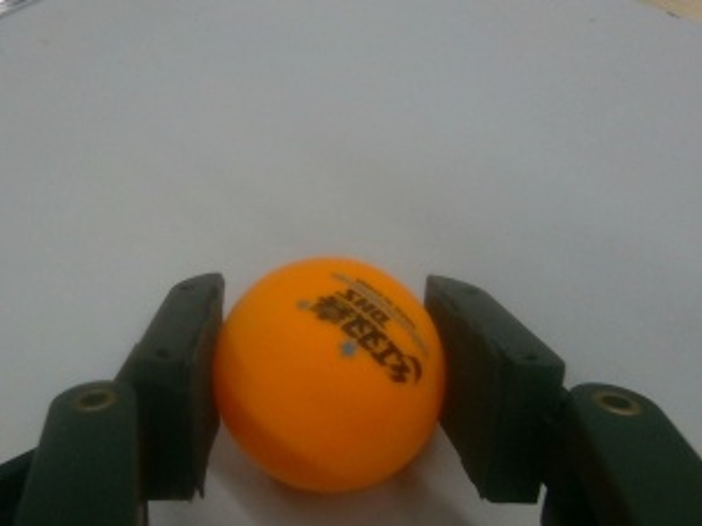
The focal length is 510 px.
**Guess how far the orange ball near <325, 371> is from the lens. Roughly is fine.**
approximately 0.07 meters

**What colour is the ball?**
The ball is orange.

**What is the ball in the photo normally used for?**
It is normally used for playing table tennis.

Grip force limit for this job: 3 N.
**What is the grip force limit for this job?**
3 N

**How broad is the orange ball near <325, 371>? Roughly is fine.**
approximately 0.03 meters

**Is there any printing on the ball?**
Yes, there is.

